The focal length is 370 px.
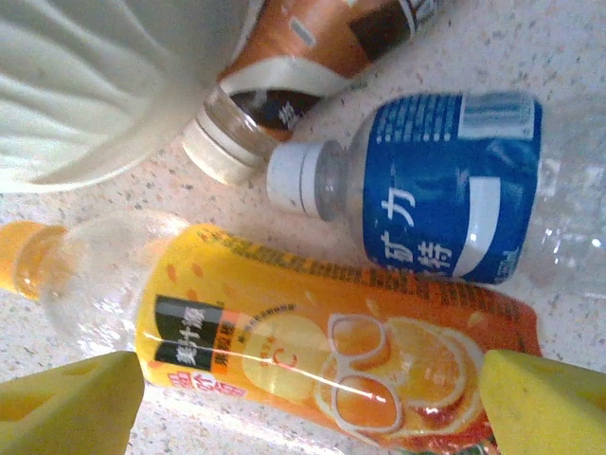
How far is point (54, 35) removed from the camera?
0.295ft

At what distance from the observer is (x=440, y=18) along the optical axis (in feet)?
0.523

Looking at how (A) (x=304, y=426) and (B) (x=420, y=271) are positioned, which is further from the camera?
(A) (x=304, y=426)

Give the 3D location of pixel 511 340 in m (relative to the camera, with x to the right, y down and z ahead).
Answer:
(0.060, 0.032, 0.107)

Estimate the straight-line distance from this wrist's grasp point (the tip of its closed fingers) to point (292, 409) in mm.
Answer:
30

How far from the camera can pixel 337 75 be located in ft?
0.441

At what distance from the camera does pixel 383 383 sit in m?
0.107

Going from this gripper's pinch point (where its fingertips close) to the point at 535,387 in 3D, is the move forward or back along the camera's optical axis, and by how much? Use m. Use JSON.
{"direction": "back", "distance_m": 0.020}

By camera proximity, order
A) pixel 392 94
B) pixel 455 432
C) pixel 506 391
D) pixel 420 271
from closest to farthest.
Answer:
pixel 506 391, pixel 455 432, pixel 420 271, pixel 392 94

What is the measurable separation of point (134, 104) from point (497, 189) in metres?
0.125

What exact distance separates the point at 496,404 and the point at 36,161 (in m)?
0.162

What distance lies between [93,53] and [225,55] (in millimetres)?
76

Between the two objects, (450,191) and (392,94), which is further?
(392,94)

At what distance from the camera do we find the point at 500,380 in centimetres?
8.5

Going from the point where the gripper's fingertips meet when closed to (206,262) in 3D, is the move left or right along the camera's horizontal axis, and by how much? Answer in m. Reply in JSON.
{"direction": "left", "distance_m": 0.034}

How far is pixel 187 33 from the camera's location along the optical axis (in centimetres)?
13.4

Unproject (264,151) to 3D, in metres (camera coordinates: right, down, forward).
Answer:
(-0.016, -0.032, 0.148)

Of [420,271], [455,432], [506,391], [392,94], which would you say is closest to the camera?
[506,391]

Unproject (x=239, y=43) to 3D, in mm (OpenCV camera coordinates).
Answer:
(-31, -88, 173)

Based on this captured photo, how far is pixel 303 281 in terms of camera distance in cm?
12.1

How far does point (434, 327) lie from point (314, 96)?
0.091 meters

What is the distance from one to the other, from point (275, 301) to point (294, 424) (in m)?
0.090

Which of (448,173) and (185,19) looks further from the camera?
(185,19)

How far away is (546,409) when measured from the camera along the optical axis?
0.227ft

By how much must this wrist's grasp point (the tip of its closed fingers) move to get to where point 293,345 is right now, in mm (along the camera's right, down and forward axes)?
(-5, 0, 20)

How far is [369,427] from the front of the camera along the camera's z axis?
109mm

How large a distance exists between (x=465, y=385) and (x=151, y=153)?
16.2cm
